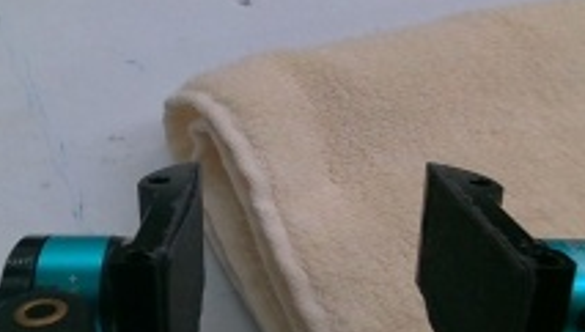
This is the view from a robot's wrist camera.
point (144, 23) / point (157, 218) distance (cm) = 16
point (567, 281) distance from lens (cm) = 7
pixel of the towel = (333, 253)
